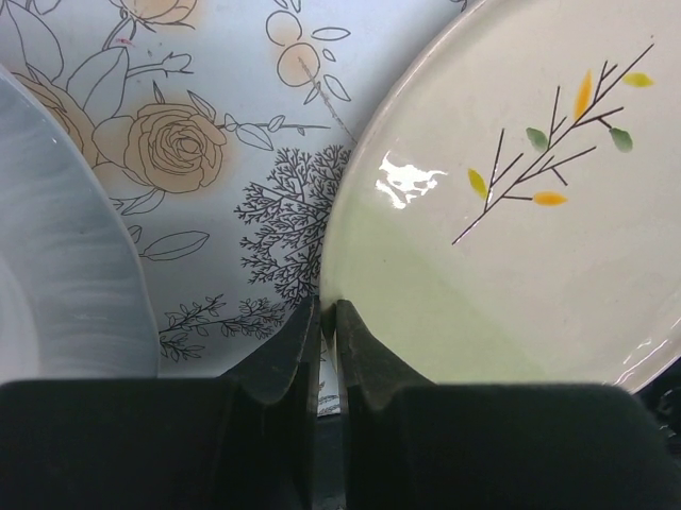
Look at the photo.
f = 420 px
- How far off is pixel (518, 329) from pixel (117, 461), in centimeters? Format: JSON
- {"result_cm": 19.4}
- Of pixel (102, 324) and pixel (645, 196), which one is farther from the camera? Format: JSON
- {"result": "pixel (645, 196)"}
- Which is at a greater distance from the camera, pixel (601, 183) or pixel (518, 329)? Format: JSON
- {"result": "pixel (518, 329)"}
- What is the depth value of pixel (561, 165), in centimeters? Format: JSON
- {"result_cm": 15.6}
